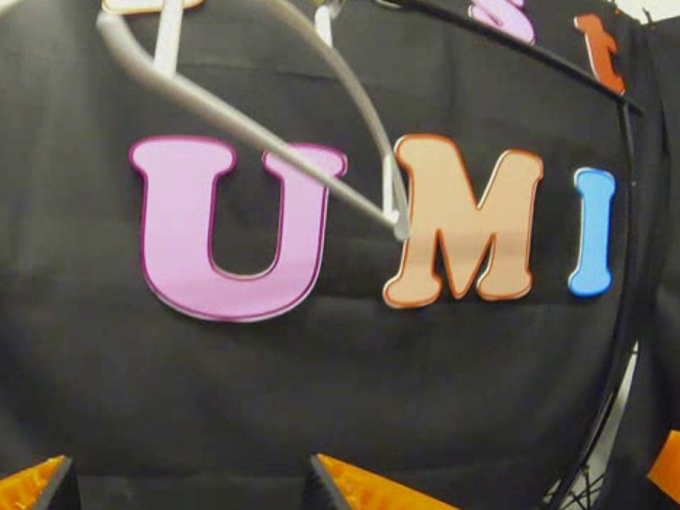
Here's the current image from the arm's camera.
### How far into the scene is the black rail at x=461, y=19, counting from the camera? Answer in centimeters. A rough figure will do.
Close to 32 cm.

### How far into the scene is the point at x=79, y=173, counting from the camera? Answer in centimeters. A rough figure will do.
Close to 54 cm.

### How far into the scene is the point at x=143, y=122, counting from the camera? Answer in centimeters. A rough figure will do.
Close to 58 cm.

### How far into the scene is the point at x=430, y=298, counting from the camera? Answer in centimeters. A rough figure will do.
Close to 71 cm.

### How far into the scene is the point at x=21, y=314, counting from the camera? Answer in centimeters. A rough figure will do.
Close to 49 cm.

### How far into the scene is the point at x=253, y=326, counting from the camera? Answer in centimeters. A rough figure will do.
Close to 63 cm.

